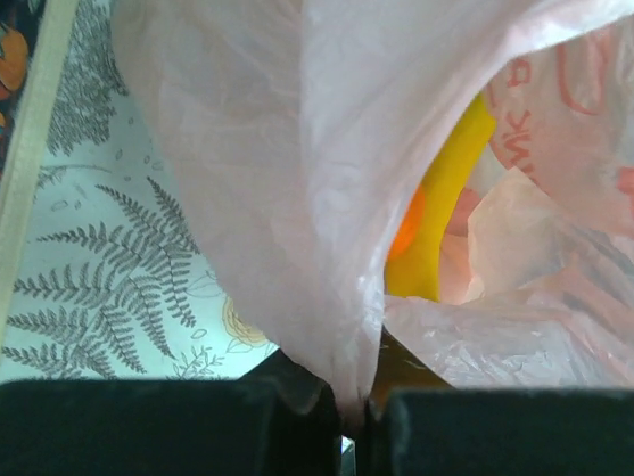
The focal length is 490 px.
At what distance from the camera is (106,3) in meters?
0.297

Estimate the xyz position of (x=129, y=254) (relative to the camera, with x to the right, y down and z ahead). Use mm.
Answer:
(-111, 10, 299)

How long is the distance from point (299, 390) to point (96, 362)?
0.257 m

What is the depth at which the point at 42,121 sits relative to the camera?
28.6 cm

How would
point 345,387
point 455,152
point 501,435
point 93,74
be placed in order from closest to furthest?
point 501,435 → point 345,387 → point 455,152 → point 93,74

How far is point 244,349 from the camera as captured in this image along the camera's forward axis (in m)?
0.317

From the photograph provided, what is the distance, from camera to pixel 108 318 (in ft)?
0.971

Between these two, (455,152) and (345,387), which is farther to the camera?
(455,152)

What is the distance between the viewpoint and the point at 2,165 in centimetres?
24.8

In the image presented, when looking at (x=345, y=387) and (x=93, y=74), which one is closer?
(x=345, y=387)

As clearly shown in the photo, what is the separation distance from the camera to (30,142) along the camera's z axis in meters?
0.283

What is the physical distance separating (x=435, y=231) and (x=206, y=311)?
0.149m

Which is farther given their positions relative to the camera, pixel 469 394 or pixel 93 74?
pixel 93 74

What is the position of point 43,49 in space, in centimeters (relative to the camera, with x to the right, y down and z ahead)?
(-15.3, -10.6, 28.6)

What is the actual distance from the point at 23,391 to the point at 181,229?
0.279 m

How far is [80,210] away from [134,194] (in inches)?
1.22

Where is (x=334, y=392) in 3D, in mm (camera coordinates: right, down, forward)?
(3, 26, 83)

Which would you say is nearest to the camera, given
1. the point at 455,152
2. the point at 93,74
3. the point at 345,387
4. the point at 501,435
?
the point at 501,435

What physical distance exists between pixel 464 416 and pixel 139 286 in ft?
0.960

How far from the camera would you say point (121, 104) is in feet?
0.979

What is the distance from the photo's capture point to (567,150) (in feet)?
0.802

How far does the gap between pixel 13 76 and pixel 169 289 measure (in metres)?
0.137

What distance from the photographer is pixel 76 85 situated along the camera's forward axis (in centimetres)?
29.2
